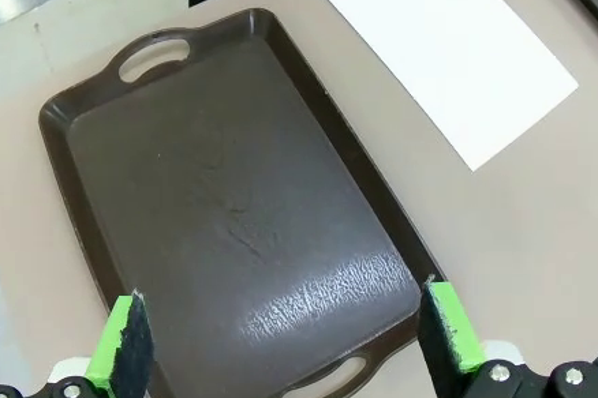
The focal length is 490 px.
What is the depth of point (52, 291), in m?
0.446
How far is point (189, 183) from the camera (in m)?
0.488
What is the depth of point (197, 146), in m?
0.504
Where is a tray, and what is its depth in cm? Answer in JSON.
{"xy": [224, 194], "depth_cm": 48.3}
